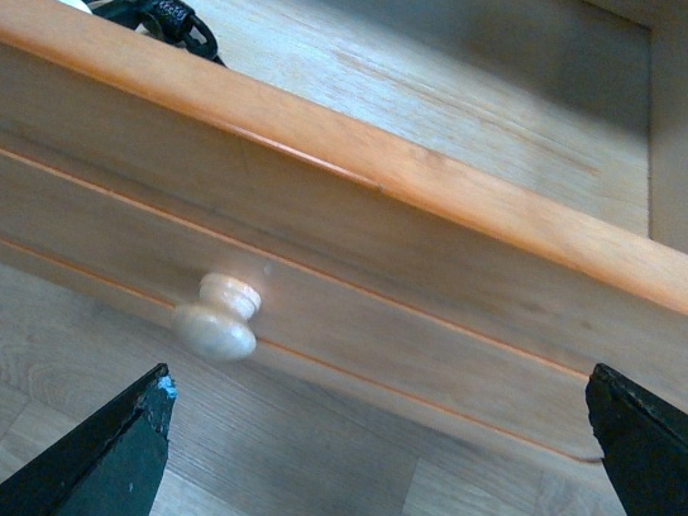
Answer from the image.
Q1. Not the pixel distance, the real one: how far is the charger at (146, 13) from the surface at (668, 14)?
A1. Approximately 29.9 cm.

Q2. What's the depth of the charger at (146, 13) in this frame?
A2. 21.2 cm, roughly.

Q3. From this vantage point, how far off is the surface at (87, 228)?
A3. 13.9 cm from the camera.

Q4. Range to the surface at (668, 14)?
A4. 30.9 cm or so.

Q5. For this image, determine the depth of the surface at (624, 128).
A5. Approximately 27.5 cm.

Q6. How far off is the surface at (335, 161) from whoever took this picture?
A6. I'd say 8.6 cm.

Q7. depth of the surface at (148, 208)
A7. 11.8 cm from the camera.

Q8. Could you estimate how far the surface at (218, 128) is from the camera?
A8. Estimated at 8.6 cm.

